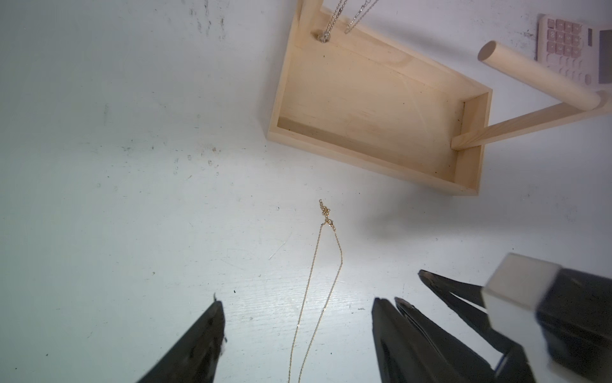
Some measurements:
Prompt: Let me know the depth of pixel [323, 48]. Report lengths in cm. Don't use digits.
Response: twenty-eight centimetres

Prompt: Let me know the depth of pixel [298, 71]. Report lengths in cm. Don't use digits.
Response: twenty-seven centimetres

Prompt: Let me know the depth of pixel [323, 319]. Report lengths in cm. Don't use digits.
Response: twenty-seven centimetres

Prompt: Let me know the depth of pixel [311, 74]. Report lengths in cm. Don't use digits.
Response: twenty-eight centimetres

